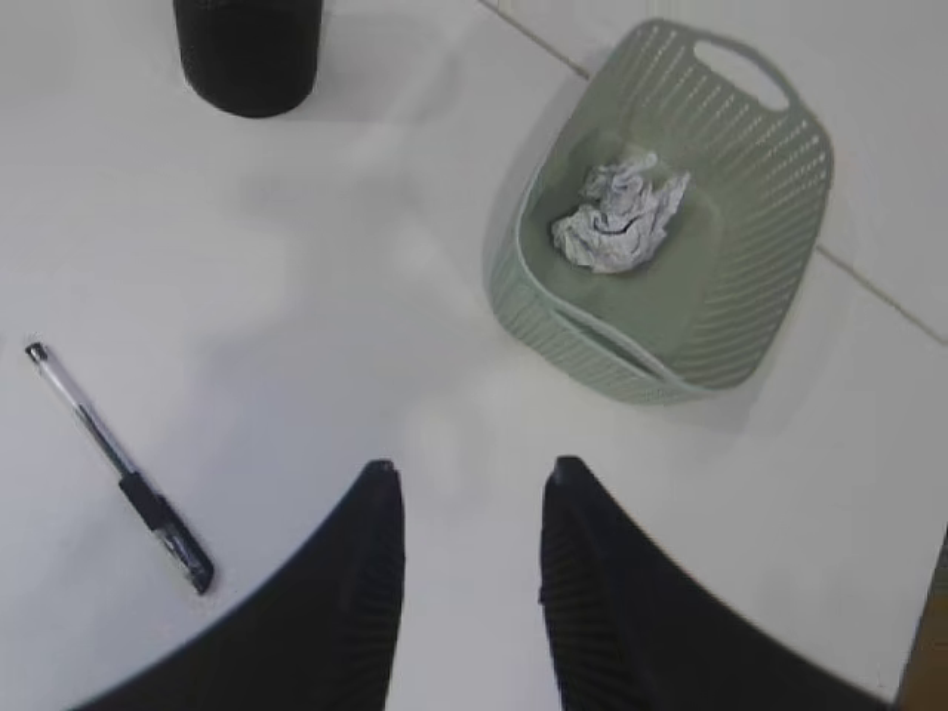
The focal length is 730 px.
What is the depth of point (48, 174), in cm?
39.9
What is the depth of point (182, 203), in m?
0.414
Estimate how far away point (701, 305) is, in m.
0.476
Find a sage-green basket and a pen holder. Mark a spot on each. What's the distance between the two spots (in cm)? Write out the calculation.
Sage-green basket: at (676, 329), depth ~ 47.1 cm
Pen holder: at (248, 51), depth ~ 38.7 cm
Gap in the image plane ~ 29.0 cm
Depth gap = 47.1 - 38.7 = 8.4 cm
Distance = sqrt(gap in the image plane**2 + depth gap**2) = sqrt(29.0**2 + 8.4**2) = 30.2 cm
